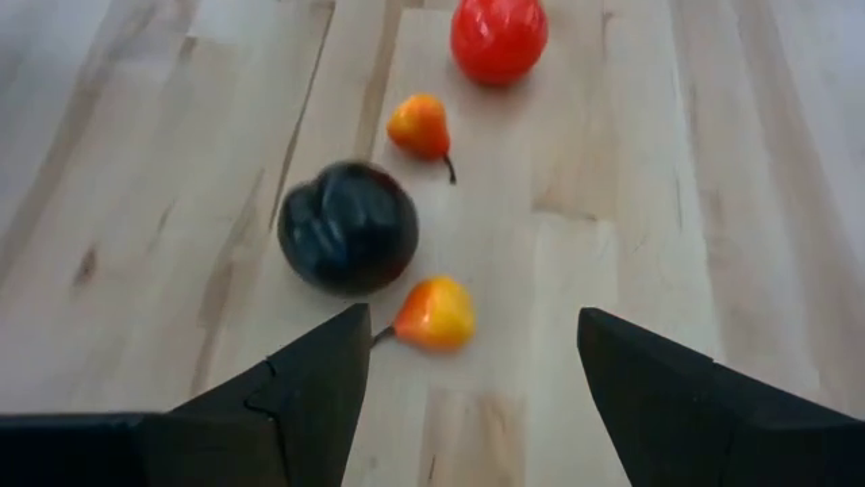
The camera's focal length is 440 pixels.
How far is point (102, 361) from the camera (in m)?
0.190
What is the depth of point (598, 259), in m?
0.216
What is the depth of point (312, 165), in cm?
23.4
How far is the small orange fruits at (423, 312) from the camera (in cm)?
19.0
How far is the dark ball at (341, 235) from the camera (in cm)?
17.6
